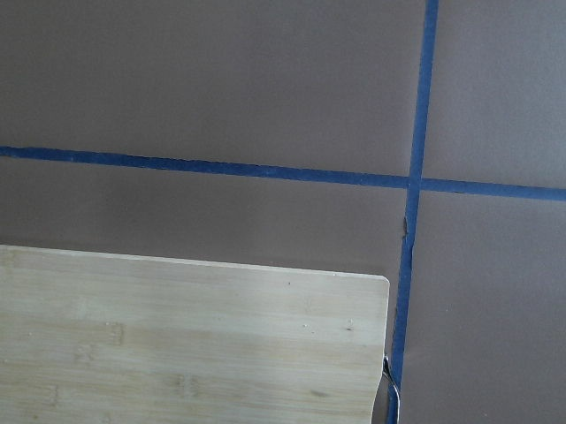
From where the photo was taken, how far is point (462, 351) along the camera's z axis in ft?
1.154

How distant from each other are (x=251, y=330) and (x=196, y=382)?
63 mm

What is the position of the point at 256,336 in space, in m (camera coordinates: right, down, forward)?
(-0.023, 0.104, 0.337)

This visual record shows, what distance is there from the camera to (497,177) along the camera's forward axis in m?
0.347

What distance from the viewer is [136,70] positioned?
0.346m

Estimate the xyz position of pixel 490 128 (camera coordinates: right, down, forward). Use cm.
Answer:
(17.4, -7.0, 34.6)

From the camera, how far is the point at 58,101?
347 millimetres

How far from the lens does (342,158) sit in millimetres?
347

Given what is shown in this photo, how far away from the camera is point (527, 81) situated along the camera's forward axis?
1.129 feet

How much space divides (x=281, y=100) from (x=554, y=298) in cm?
28.9

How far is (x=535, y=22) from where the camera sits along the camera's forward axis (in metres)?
0.343

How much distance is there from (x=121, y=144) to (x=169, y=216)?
0.242 feet

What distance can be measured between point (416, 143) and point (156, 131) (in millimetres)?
221

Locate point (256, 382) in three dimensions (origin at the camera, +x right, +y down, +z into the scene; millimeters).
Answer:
(-23, 142, 338)

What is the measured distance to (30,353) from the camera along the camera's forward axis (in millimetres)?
336

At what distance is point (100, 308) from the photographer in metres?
0.337

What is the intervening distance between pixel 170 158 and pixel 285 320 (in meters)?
0.167

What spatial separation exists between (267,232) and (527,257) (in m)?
0.223
